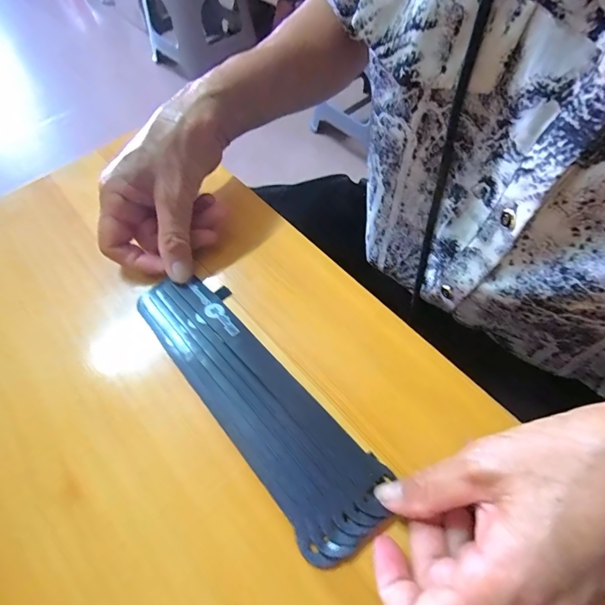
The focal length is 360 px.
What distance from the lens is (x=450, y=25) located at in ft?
0.628

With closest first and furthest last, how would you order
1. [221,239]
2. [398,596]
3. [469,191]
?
[398,596], [469,191], [221,239]

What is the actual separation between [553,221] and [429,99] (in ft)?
0.333

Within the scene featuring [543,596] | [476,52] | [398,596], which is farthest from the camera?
[476,52]

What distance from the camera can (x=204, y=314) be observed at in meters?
0.247

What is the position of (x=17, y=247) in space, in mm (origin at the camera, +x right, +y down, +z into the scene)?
(-282, -54, 361)

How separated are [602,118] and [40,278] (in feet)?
1.596

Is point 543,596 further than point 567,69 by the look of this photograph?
No

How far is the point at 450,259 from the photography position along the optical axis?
26.1 cm

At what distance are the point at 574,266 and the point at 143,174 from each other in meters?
0.260

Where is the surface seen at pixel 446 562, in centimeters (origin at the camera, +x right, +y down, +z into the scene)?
(6.4, 11.6, 16.2)

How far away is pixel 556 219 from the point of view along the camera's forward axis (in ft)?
0.633

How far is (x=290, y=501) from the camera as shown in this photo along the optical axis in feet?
0.653

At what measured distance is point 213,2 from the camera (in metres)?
1.206

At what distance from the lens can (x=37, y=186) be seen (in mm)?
326

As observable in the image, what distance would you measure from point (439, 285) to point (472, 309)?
0.097ft

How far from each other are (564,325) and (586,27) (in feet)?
0.499

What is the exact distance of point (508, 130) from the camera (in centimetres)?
19.7

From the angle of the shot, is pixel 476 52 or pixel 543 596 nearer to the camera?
pixel 543 596

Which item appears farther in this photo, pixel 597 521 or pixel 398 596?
pixel 398 596

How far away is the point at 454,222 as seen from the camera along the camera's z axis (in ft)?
0.824

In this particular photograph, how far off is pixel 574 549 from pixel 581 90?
18.3cm

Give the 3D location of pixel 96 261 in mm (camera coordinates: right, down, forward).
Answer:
(-249, -49, 440)
